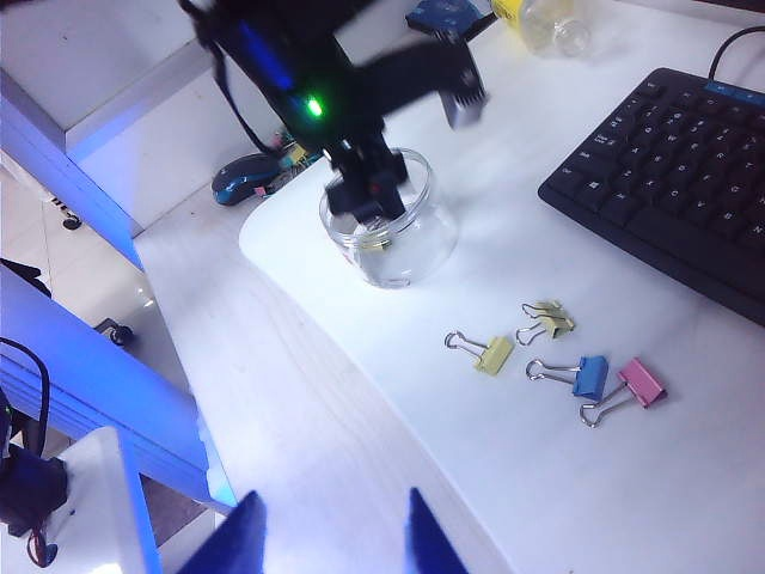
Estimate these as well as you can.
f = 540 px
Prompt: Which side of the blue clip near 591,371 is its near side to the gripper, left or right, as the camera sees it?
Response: left

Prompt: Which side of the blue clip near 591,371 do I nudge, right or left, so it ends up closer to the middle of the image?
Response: right

